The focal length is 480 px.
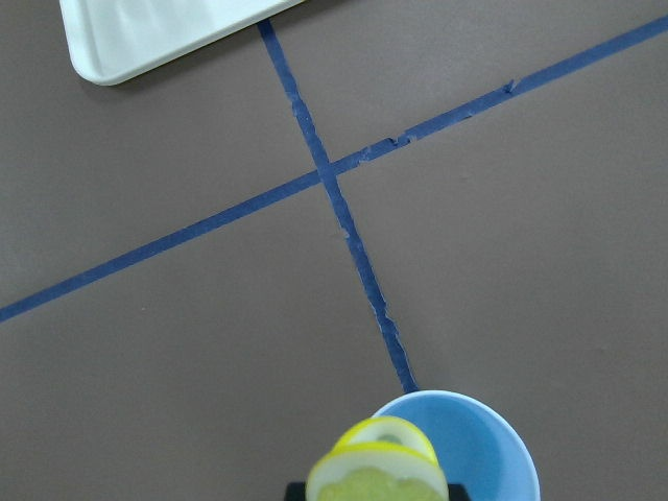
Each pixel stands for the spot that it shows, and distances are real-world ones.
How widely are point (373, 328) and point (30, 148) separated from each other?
0.302 meters

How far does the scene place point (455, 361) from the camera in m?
0.285

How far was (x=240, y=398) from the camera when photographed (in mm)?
306

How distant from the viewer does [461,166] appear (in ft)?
1.006

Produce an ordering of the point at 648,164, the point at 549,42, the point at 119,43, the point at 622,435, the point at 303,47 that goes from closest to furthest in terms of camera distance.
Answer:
the point at 622,435 → the point at 648,164 → the point at 549,42 → the point at 303,47 → the point at 119,43

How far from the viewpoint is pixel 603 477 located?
25.9cm

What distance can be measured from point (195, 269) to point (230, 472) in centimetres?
13.1

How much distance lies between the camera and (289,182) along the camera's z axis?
32.8 centimetres

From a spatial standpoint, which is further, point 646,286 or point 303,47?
point 303,47

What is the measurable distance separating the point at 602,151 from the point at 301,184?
0.189 metres

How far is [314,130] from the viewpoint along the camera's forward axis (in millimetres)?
331

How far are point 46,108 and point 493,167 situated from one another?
1.124ft

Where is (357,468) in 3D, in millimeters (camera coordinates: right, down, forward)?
(6, 60, 132)

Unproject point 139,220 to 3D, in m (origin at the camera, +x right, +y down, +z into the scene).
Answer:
(-0.140, -0.020, 0.345)

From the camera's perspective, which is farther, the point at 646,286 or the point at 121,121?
the point at 121,121

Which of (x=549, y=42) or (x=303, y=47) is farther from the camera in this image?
(x=303, y=47)

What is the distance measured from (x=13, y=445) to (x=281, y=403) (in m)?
0.195

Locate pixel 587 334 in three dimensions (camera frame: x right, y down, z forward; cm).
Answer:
(14.3, 4.9, 27.4)

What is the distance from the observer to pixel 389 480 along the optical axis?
12.9 cm

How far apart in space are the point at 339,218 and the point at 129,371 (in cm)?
17.5

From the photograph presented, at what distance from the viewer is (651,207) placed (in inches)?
11.03

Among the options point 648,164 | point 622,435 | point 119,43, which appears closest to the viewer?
point 622,435

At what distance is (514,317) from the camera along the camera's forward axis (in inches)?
11.16
